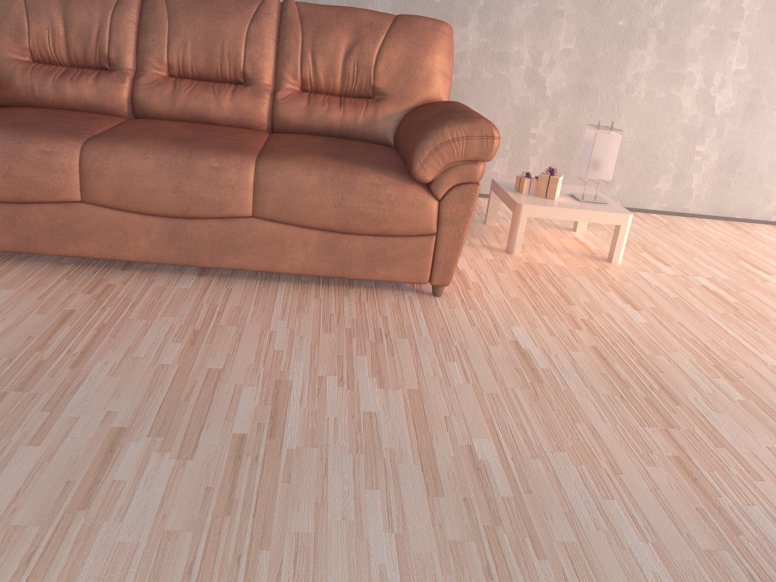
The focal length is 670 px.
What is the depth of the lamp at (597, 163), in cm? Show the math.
Opposite edges: (605, 126), (587, 202)
Real size ≈ 36.7 cm
Size in the image = √((605 − 587)² + (202 − 126)²) = 78 px
Depth = focal length × real size / size in the image = 670 × 36.7 / 78 = 315.2 cm
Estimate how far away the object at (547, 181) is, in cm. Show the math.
Opposite edges: (552, 166), (546, 198)
Real size ≈ 15.1 cm
Size in the image = √((552 − 546)² + (198 − 166)²) = 33 px
Depth = focal length × real size / size in the image = 670 × 15.1 / 33 = 306.6 cm
